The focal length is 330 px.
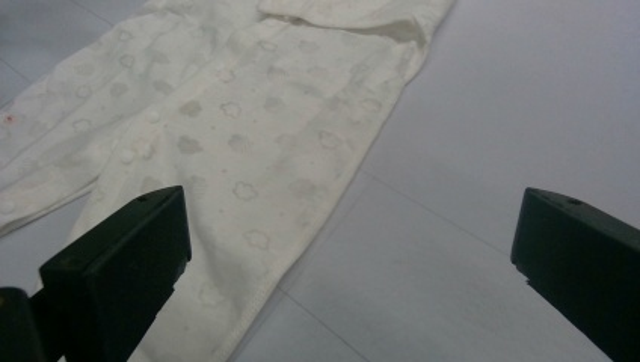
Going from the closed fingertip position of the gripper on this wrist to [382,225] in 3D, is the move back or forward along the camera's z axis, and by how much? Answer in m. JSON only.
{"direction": "forward", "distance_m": 0.090}

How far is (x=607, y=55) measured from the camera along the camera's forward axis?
0.245 m

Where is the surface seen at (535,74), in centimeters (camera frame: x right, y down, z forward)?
(16.2, -7.9, 24.4)

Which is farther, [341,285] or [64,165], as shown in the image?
[64,165]

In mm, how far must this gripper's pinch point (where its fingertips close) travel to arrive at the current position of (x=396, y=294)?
97

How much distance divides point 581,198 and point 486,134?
67mm

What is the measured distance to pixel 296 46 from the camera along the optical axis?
28.0 centimetres

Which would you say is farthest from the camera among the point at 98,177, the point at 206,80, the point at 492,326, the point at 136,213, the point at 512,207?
the point at 206,80

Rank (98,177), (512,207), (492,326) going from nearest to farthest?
(492,326) < (512,207) < (98,177)

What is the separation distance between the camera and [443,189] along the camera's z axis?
0.210 m

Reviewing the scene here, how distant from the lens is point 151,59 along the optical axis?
0.931 ft

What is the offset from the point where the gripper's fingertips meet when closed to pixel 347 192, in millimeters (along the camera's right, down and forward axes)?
(10, 1, 102)

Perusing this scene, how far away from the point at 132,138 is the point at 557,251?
251 millimetres

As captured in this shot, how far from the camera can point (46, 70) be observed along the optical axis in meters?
0.302

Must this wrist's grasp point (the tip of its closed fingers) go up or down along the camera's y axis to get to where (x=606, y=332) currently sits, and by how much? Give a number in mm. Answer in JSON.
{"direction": "down", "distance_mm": 25}

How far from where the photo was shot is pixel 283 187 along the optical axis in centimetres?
21.7

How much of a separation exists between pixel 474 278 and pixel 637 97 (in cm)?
17.9

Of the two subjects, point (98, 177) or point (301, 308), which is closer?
point (301, 308)

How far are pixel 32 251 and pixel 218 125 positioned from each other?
147 millimetres

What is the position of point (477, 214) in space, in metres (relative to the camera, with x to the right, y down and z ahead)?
(0.097, 0.021, 0.200)

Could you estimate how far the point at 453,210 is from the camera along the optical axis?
7.96 inches

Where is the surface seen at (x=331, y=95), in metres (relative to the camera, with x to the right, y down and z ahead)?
(0.009, -0.065, 0.251)

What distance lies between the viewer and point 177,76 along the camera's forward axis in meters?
0.274

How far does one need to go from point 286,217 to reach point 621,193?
0.205m

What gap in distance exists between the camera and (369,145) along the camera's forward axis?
0.228 m

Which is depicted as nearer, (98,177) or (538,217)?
(538,217)

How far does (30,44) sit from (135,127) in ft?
0.651
